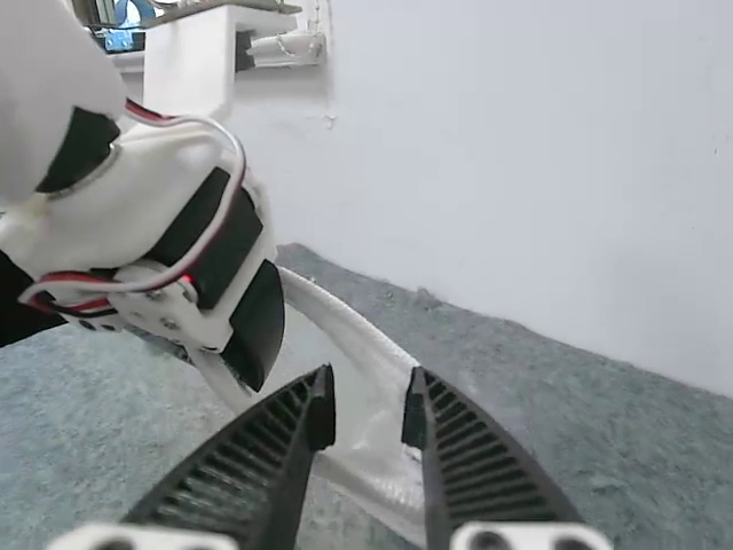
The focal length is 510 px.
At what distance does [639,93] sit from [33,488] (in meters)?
0.486

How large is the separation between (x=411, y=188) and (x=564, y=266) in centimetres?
18.3

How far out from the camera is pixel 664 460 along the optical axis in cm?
30.9

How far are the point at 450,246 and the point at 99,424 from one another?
1.150 feet

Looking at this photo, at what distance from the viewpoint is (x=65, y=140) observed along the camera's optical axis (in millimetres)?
105

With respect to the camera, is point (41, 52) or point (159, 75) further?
point (159, 75)

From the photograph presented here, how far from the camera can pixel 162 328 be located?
0.409ft

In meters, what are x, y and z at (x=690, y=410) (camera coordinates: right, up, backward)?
(0.208, -0.090, -0.346)

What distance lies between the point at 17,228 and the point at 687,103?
39.0 centimetres

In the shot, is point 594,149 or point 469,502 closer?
point 469,502

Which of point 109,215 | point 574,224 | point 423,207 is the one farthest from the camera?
point 423,207

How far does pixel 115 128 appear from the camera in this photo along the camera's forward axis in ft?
0.385

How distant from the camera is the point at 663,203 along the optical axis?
1.254ft

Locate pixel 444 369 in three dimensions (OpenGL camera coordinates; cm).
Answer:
(5.1, -7.2, -39.7)

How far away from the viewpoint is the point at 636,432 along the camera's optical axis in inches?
12.97

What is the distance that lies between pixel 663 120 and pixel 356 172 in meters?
0.332

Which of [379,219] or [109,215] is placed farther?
[379,219]

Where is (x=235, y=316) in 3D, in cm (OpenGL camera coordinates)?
(-3.9, -1.1, -14.1)

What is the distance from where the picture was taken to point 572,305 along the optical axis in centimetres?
46.0

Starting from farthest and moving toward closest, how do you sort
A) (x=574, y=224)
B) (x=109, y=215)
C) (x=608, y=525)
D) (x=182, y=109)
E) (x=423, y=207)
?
(x=423, y=207)
(x=574, y=224)
(x=608, y=525)
(x=182, y=109)
(x=109, y=215)

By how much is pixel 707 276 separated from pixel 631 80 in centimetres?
15.2

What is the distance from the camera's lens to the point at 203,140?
0.421 ft

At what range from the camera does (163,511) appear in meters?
0.077
